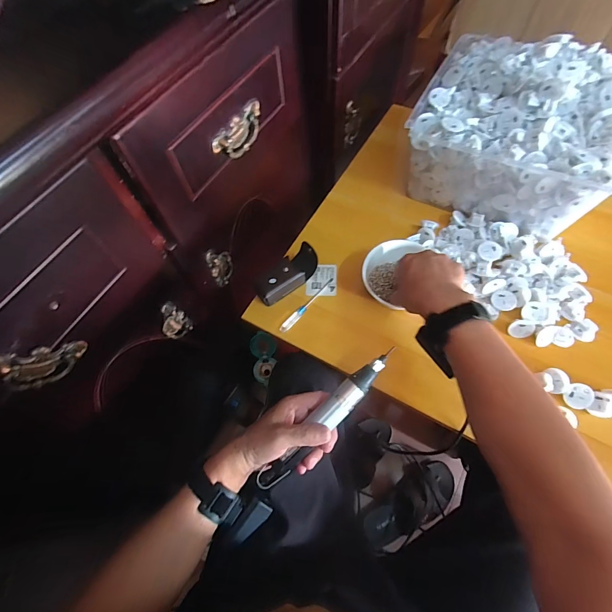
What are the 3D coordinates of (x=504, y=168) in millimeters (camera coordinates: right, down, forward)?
(279, -193, 481)

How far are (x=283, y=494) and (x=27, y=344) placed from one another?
0.330 metres

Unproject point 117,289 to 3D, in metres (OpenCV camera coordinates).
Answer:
(-0.210, -0.018, 0.381)

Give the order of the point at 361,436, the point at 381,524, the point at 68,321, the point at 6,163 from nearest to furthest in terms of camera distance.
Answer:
the point at 6,163
the point at 68,321
the point at 381,524
the point at 361,436

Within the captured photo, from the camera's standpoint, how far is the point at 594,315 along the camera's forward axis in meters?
0.526

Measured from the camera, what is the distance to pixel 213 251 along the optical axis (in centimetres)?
52.0

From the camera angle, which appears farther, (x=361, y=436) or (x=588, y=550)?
(x=361, y=436)

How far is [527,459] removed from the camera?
0.902 feet

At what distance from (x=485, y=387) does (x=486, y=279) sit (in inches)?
10.32

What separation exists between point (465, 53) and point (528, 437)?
1.995 feet

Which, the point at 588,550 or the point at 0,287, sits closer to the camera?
the point at 588,550

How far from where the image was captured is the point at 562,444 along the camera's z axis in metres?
0.267

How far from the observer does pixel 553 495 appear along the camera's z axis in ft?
0.831

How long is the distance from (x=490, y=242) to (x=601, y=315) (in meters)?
0.198

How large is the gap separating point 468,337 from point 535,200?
302mm

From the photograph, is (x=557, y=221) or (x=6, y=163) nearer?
(x=6, y=163)

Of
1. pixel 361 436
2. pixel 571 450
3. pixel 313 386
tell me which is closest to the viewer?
pixel 571 450

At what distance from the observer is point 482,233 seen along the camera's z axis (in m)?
0.559

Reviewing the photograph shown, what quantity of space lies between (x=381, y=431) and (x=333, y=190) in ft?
2.062

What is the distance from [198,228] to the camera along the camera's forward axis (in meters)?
0.466

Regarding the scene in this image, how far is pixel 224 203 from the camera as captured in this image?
1.603 feet

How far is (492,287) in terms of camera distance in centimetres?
50.6

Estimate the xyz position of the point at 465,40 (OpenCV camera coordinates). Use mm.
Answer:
(276, -460, 594)
